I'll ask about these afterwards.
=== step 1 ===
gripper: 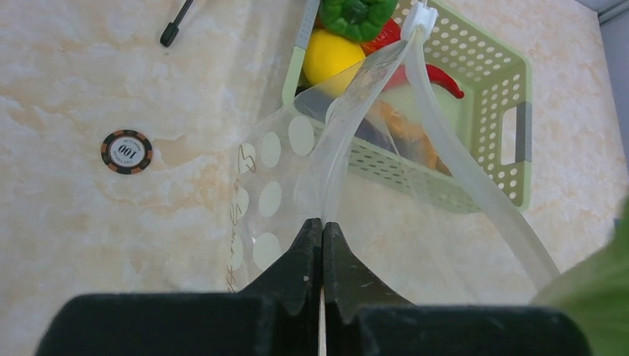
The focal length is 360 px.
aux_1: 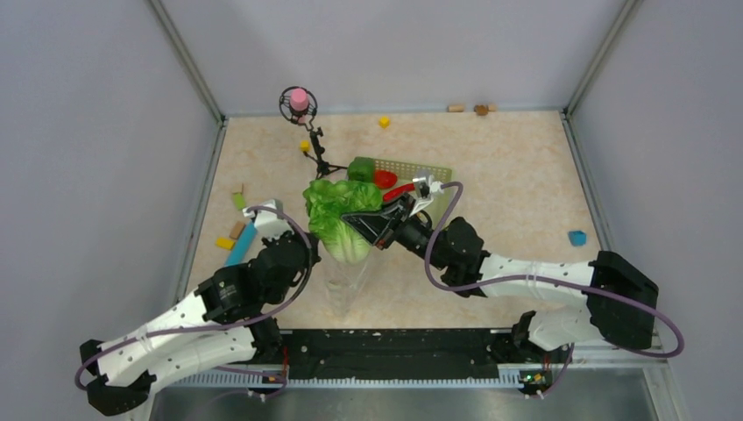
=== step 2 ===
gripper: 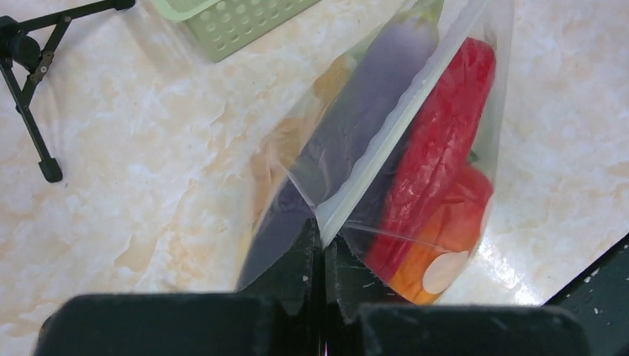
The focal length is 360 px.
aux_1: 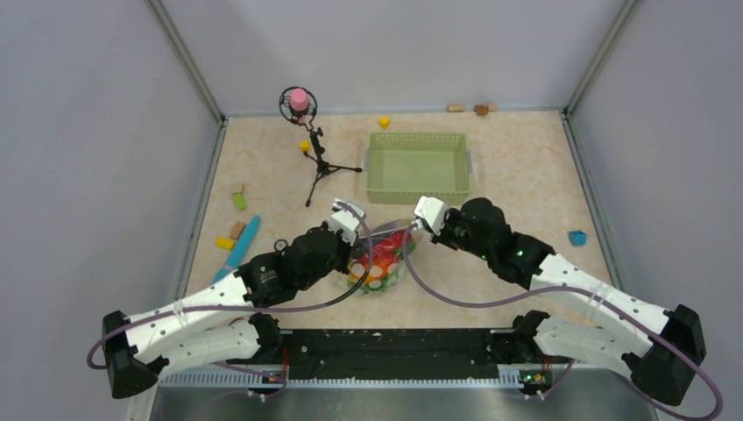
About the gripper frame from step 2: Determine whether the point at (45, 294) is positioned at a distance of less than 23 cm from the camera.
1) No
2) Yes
1)
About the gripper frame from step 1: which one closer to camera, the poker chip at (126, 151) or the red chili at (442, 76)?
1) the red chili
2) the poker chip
2)
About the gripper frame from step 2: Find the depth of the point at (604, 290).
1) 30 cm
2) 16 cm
1)
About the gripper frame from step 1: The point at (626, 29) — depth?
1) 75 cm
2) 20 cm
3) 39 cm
1)
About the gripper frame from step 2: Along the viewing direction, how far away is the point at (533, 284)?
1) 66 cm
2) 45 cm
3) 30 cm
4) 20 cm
3)
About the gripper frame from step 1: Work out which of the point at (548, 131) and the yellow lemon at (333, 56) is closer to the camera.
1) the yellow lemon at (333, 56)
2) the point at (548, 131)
1)
